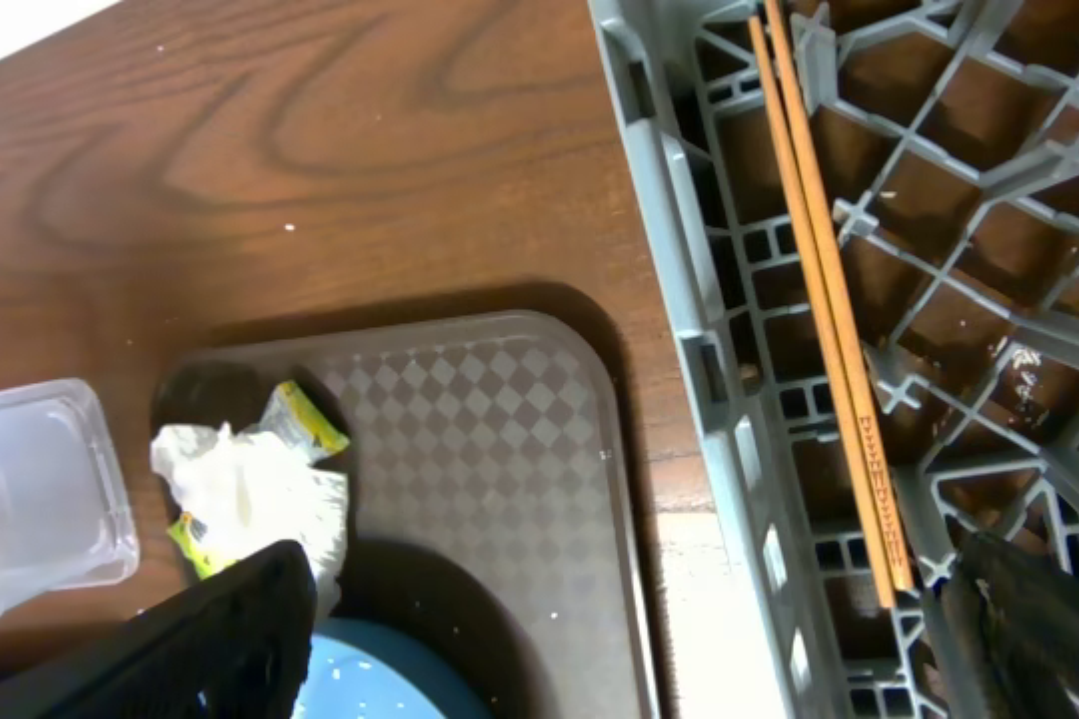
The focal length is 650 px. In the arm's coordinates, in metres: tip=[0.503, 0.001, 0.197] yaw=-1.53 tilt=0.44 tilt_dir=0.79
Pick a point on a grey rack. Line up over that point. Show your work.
Grey rack: at (1030, 442)
Going straight down, the gripper lands at: (732, 432)
Offset right in the image: about 0.102 m
Offset up in the image: about -0.013 m
Image right, in the arm's axes = (cos(yaw), sin(yaw)) = (cos(-1.53), sin(-1.53)) = (0.041, -0.999)
Image up, in the arm's axes = (-sin(yaw), cos(yaw)) = (0.999, 0.041)
Move = offset right * image right + offset up * image up = 0.102 * (0.041, -0.999) + (-0.013) * (0.999, 0.041) = (-0.009, -0.102) m
Target = tip + move = (0.503, 0.001) + (-0.009, -0.102) = (0.494, -0.101) m
Distance to move = sqrt((-0.009)^2 + (-0.102)^2) = 0.102 m
Already lined up (within 0.02 m)? 0.102 >= 0.02, so no
